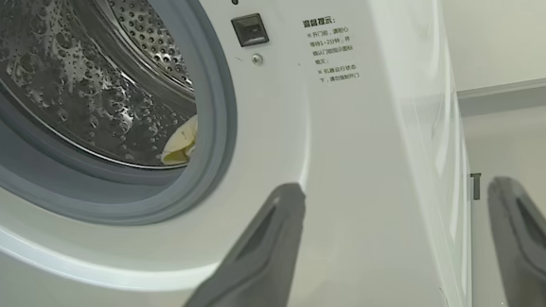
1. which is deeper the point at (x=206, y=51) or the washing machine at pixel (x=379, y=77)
The point at (x=206, y=51).
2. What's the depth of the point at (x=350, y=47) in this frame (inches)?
~12.1 inches.
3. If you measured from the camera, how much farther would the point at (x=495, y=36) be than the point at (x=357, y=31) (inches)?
~21.5 inches.
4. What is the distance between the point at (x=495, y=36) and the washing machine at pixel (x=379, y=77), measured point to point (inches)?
~26.2 inches.
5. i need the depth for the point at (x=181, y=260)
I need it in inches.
~21.1 inches.
